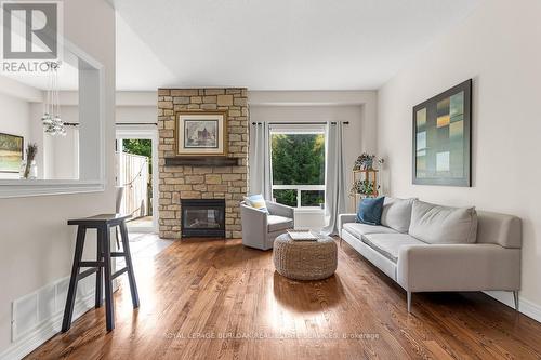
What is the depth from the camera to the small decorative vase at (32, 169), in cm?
218.2
